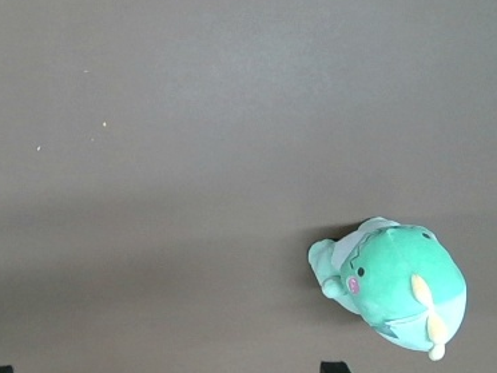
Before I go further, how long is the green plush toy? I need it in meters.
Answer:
0.142 m
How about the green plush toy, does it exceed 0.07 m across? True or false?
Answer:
true
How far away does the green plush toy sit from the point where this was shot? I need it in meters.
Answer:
0.441 m
